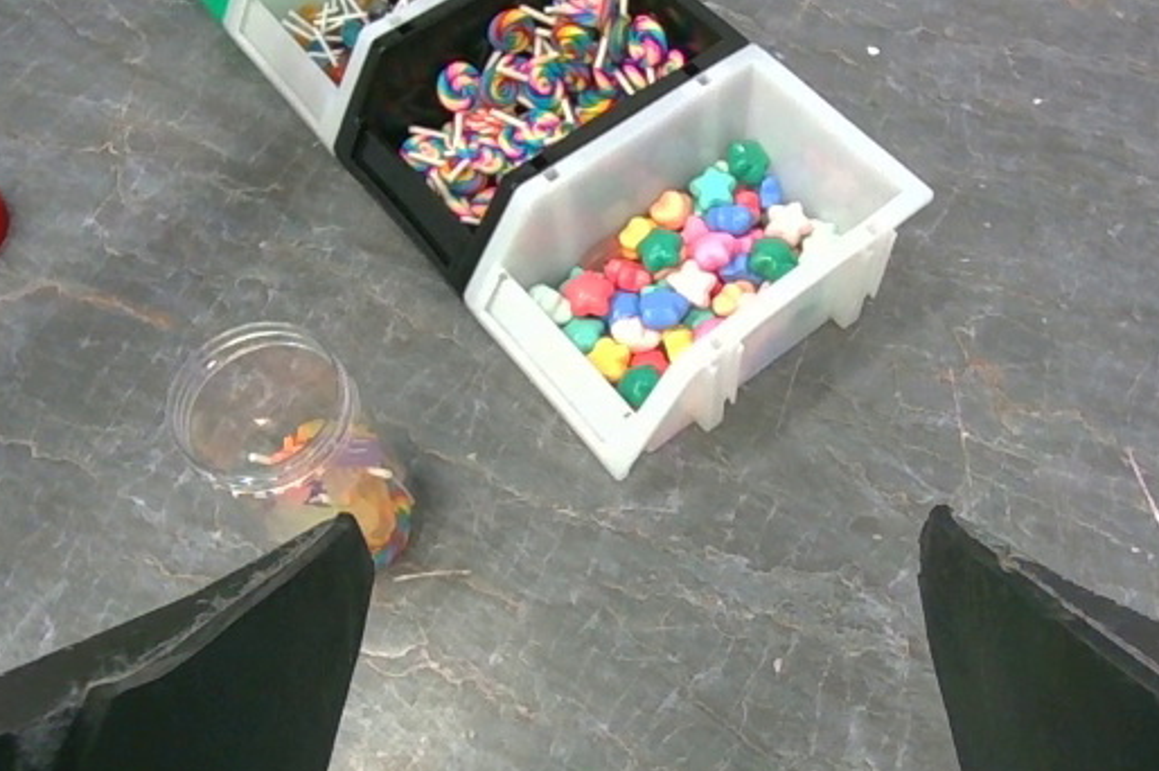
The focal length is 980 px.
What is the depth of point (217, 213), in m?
0.53
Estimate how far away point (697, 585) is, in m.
0.43
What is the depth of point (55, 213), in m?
0.53
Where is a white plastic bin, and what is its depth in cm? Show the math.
Location: (745, 102)
Endpoints: (528, 374), (855, 127)
Apparent span = √((855 − 528)² + (374 − 127)²) = 410 px
Physical span ≈ 18.7 cm
Distance = focal length × physical span / apparent span = 980 × 18.7 / 410 = 44.7 cm
